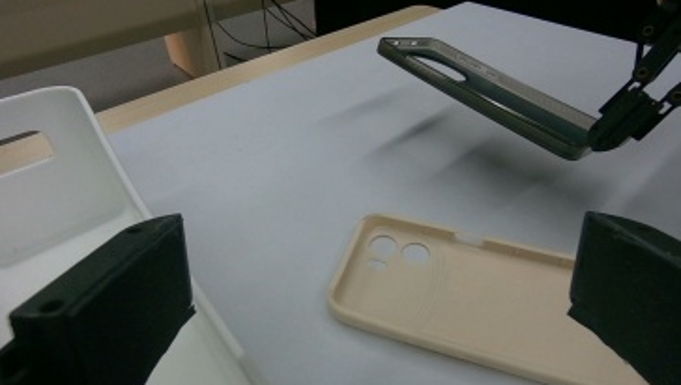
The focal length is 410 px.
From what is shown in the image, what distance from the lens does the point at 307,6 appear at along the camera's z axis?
2069 millimetres

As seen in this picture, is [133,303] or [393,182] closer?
[133,303]

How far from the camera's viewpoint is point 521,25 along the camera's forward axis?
54.5 centimetres

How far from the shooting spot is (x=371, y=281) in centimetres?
24.4

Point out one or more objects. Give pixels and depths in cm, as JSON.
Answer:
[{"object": "beige phone case", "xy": [483, 307], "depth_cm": 22.6}]

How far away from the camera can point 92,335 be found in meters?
0.06

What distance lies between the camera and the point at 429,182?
313 millimetres

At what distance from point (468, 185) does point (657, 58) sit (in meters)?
0.14

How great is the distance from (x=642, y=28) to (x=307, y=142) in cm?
24.5

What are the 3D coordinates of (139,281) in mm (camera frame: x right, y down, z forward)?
(-36, 16, 72)

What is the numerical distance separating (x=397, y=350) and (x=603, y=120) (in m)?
0.18

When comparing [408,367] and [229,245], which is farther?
[229,245]

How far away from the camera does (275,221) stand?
0.941 feet

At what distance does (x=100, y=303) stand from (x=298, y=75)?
1.411ft

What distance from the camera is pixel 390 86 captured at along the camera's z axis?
435 millimetres

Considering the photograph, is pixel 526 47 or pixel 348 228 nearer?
pixel 348 228

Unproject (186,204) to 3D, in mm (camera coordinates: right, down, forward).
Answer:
(-115, 9, 304)

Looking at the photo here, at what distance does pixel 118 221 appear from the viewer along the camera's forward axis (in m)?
0.29
